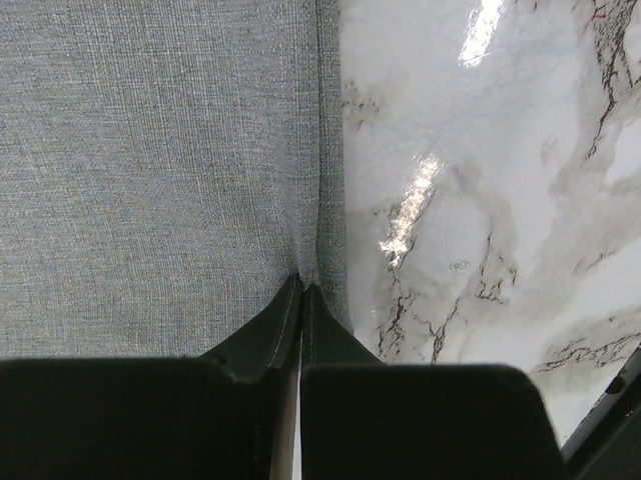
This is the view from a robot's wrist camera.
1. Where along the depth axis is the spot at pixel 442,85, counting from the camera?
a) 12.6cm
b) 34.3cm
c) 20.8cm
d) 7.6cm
a
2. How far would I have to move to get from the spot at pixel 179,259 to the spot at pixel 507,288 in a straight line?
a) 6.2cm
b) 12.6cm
b
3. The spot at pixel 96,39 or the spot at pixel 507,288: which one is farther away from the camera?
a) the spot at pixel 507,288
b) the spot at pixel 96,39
a
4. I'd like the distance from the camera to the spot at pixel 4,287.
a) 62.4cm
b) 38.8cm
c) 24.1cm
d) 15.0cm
d
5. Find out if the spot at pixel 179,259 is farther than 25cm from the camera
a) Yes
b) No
b
